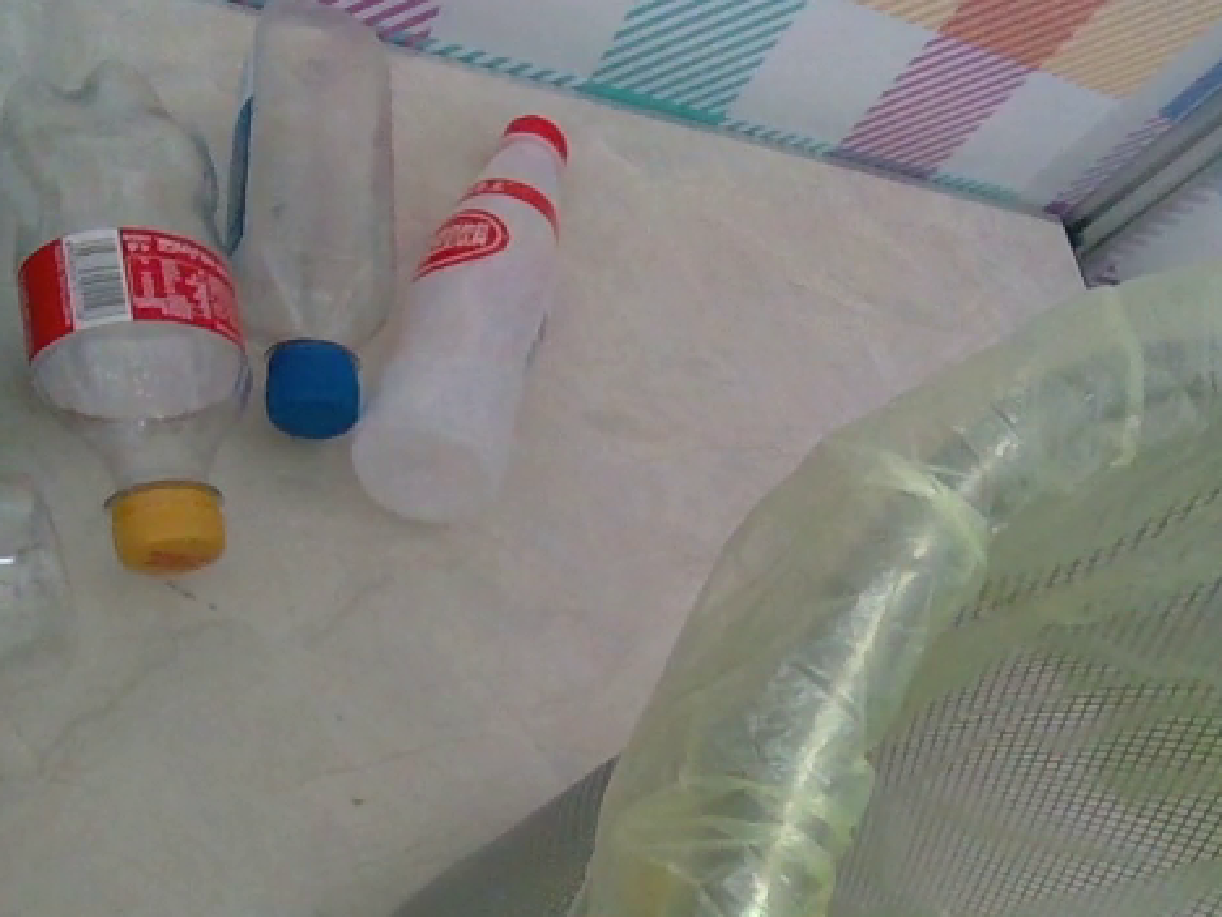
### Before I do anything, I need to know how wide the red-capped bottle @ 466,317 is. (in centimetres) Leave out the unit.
5.0

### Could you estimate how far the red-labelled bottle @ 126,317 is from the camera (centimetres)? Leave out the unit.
29.4

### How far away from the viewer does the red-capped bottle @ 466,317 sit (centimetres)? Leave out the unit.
35.9

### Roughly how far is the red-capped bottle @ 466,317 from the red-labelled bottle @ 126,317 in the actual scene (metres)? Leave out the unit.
0.109

